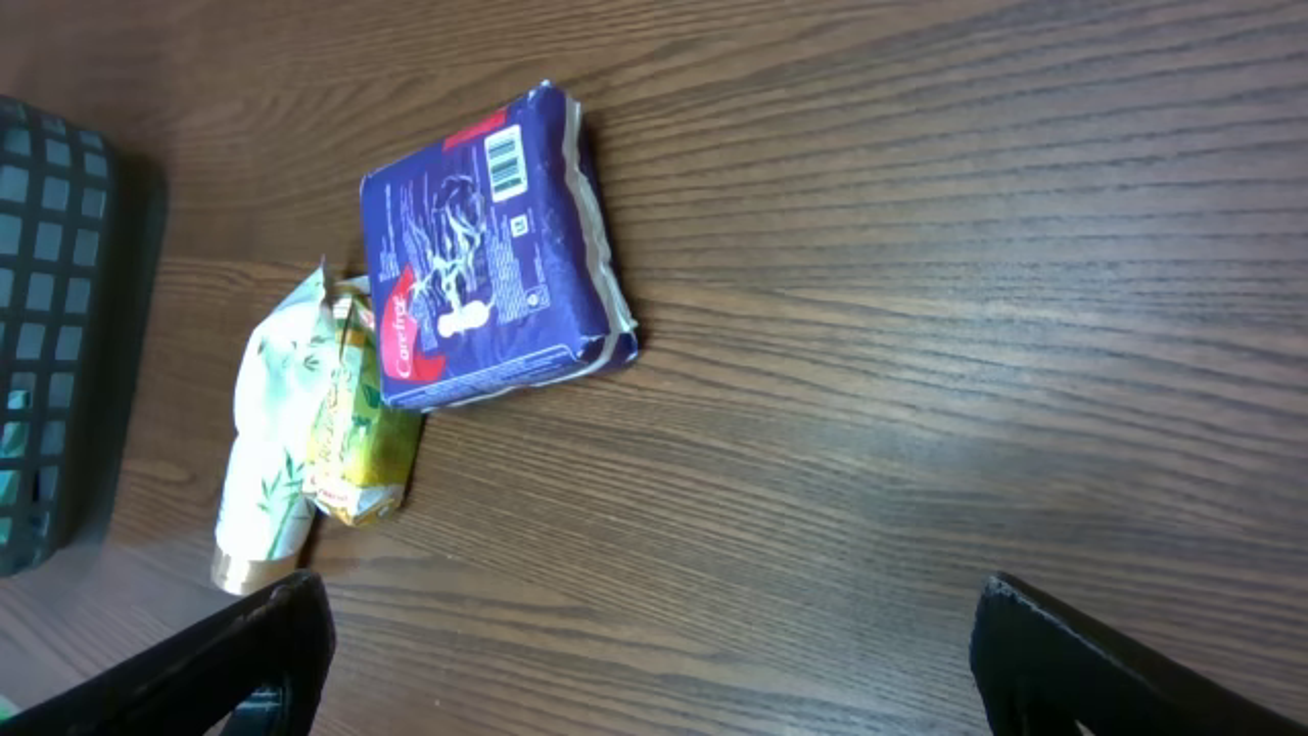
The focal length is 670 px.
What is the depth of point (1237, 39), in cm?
22.4
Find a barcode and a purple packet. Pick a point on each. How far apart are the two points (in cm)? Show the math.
Barcode: pixel (505, 164), depth ~ 29.6 cm
Purple packet: pixel (497, 297), depth ~ 29.4 cm
Gap across the image ~ 6.0 cm
Depth gap = 29.6 - 29.4 = 0.2 cm
Straight-line distance = sqrt(gap across the image**2 + depth gap**2) = sqrt(6.0**2 + 0.2**2) = 6.0 cm
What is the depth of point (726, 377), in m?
0.30
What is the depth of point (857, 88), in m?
0.28
